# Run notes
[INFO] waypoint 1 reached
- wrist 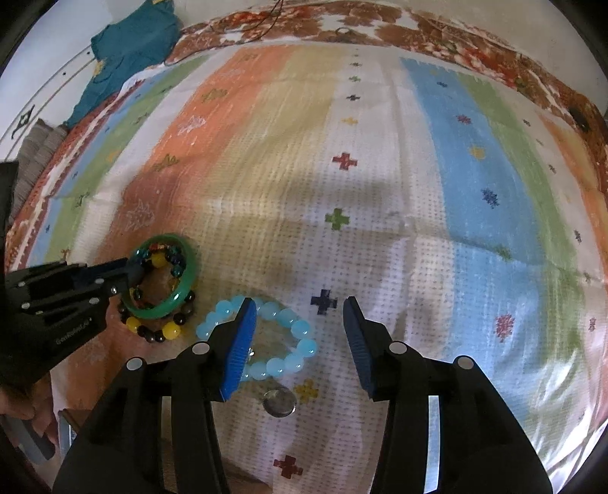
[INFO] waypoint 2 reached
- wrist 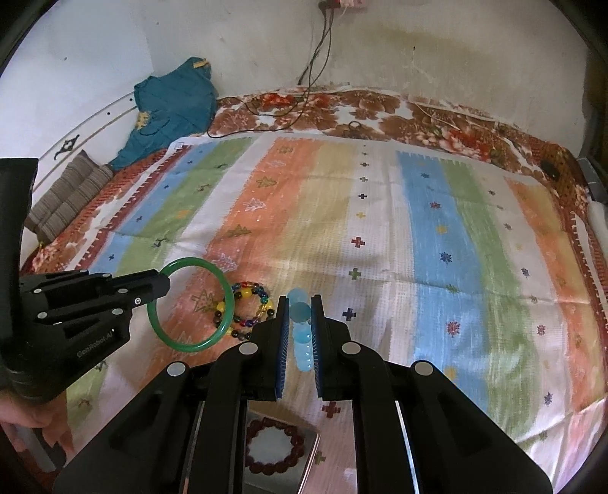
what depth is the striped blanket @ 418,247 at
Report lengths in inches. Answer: 12.8 inches or so.
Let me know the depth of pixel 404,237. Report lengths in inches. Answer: Maybe 13.4 inches.
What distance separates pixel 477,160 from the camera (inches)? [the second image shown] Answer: Maybe 19.7 inches.
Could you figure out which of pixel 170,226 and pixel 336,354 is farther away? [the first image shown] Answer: Farther: pixel 170,226
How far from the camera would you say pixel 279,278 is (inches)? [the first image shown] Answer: Depth: 5.9 inches.
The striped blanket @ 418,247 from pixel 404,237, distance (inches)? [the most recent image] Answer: Looks like 1.1 inches.
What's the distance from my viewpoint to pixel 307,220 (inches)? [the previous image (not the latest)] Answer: It's roughly 6.4 inches from the lens.
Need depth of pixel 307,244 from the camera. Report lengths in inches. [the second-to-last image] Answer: The depth is 6.1 inches.
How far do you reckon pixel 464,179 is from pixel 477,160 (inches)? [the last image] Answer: Roughly 6.2 inches.
